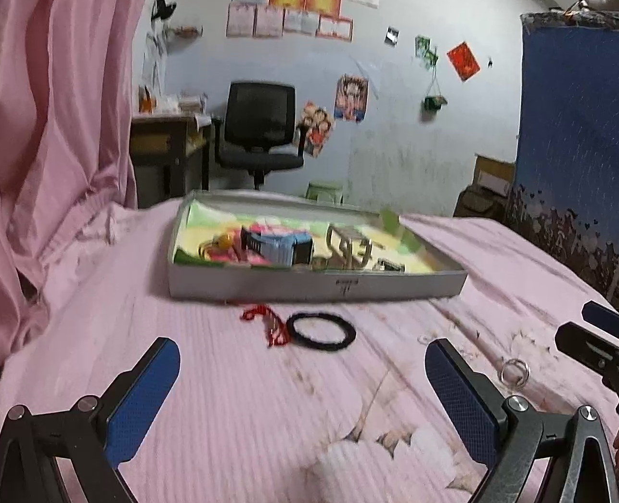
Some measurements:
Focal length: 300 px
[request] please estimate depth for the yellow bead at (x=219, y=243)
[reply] It's roughly 315 mm from the lens.
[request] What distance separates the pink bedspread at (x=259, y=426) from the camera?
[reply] Close to 134 mm.
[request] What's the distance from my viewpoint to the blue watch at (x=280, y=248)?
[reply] Approximately 289 mm.
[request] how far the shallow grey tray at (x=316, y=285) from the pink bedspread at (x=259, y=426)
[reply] 147 mm or so.
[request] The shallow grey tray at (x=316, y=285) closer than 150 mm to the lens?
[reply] no
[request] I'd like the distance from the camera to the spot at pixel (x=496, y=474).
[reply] Its depth is about 40 mm.
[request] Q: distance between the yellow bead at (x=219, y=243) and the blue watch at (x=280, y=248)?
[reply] About 76 mm apart.
